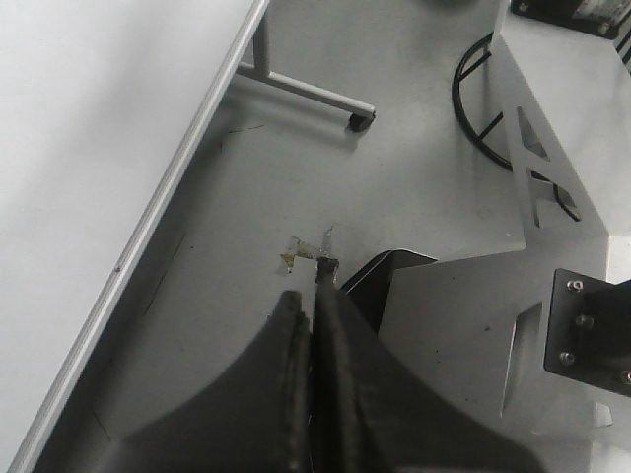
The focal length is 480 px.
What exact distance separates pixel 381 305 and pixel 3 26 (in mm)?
778

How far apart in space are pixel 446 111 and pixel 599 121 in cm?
87.5

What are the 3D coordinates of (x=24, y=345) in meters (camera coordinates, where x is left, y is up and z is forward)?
(0.208, -0.093, 0.348)

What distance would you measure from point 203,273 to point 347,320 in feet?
3.30

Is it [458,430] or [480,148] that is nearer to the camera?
[458,430]

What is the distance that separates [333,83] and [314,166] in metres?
0.26

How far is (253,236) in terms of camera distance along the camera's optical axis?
1110 millimetres

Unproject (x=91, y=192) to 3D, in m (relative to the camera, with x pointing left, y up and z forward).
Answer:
(0.175, 0.017, 0.378)

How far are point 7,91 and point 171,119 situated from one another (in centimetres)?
13.3

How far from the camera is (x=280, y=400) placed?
71 millimetres

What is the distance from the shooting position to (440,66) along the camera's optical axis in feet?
4.38

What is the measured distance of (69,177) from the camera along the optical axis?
363 mm

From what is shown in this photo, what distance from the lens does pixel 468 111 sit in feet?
4.21

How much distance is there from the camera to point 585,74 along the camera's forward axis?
42.3cm

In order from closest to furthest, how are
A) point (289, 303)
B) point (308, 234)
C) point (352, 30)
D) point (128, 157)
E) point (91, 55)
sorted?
point (289, 303) → point (91, 55) → point (128, 157) → point (308, 234) → point (352, 30)

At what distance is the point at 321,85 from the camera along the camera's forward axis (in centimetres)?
128.1

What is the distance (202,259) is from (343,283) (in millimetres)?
320

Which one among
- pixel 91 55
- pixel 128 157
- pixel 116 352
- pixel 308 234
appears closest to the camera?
pixel 91 55

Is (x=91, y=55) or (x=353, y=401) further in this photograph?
(x=91, y=55)

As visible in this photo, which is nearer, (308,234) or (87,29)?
(87,29)

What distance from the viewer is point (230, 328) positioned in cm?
103.1

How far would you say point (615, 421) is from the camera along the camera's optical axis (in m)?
0.37

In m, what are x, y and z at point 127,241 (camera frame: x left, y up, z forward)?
(0.159, -0.023, 0.409)
